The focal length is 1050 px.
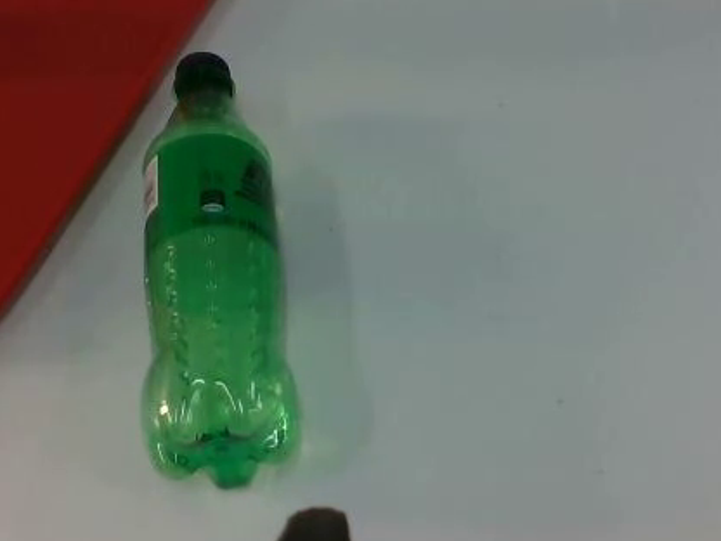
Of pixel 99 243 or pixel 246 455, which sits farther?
pixel 99 243

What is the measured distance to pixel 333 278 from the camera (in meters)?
0.509

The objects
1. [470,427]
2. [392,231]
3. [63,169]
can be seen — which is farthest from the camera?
[63,169]

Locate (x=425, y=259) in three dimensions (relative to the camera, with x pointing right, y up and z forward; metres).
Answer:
(0.032, 0.006, 0.514)

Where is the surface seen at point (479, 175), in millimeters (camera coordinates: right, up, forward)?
(62, 49, 550)

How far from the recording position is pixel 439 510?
1.392 ft

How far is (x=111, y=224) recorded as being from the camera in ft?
1.770

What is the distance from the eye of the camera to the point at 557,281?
500mm

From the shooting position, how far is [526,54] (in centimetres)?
61.4

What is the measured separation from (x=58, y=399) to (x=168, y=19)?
27.1 cm

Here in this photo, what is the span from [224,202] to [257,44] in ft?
0.650

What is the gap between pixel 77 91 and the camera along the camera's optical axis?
60.4 centimetres

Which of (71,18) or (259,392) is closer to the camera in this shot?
(259,392)

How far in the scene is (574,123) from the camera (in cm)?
57.2

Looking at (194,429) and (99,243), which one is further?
(99,243)

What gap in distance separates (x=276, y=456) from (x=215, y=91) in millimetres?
207

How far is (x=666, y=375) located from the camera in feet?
1.515

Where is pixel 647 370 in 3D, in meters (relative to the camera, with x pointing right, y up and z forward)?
(0.127, -0.044, 0.464)

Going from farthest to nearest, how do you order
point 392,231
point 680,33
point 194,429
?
point 680,33
point 392,231
point 194,429

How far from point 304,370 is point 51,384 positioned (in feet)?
0.368

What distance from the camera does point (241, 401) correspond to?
42.3 cm

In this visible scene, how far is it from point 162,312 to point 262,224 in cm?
6.0

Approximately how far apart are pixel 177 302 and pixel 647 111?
28.8 centimetres
